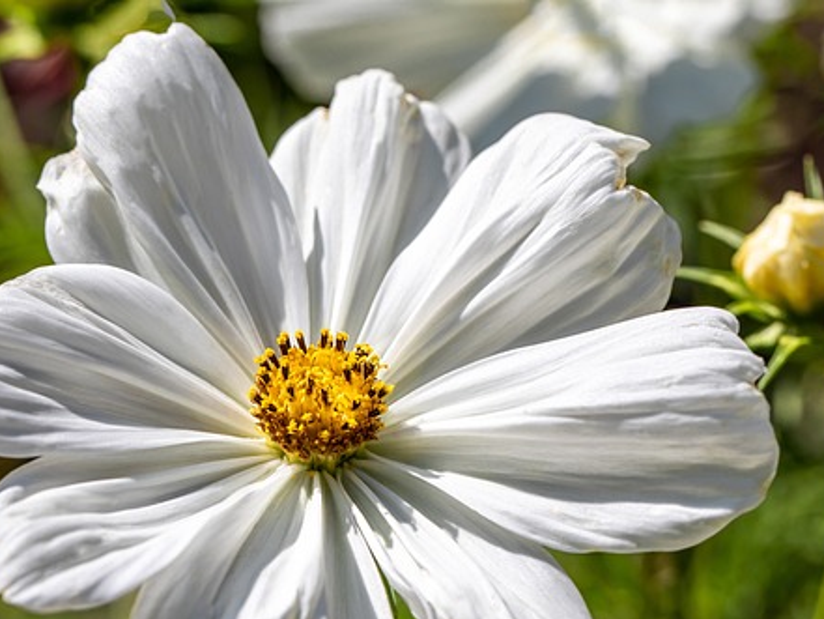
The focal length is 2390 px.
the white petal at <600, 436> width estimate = 2 cm
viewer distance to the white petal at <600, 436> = 19 cm
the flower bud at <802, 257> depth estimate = 21 cm
